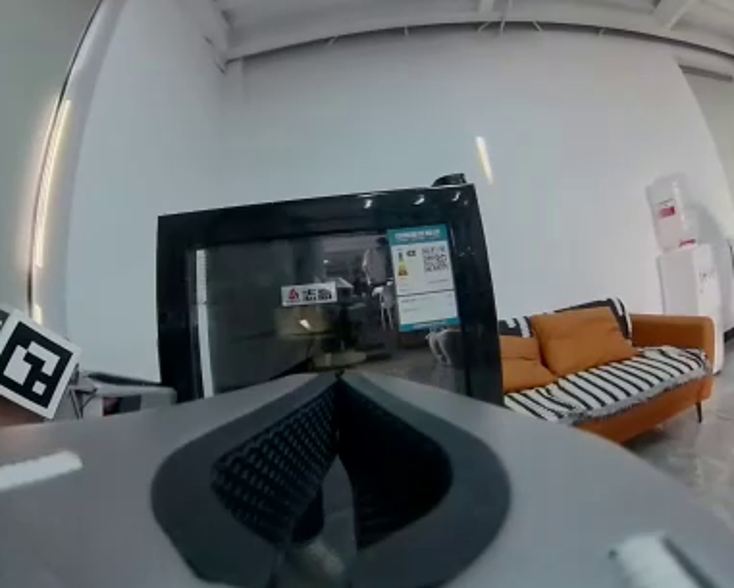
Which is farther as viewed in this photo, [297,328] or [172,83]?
[172,83]

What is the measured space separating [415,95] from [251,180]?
1.21 m

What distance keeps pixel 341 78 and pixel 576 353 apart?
2134 mm

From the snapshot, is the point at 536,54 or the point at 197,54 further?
the point at 536,54

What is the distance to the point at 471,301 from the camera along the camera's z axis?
320 millimetres

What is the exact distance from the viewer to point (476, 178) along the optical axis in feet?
5.21

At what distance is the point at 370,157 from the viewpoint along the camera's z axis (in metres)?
1.62

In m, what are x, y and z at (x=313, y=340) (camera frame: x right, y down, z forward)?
(-0.061, 0.053, 0.332)

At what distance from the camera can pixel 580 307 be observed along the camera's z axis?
1551 mm

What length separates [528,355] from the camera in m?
1.39

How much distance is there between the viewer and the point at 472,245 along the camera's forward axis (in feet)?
1.04

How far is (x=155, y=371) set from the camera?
1065 millimetres

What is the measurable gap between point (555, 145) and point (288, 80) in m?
1.87

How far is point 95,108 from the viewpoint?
66.8cm

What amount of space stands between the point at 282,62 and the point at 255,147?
2.343 ft

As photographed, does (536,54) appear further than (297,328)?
Yes

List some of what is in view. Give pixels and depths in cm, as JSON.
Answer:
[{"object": "fridge", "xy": [328, 286], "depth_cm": 33.0}, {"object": "orange sofa", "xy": [600, 351], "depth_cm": 129.2}]

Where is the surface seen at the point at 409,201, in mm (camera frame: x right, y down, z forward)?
(50, -106, 324)
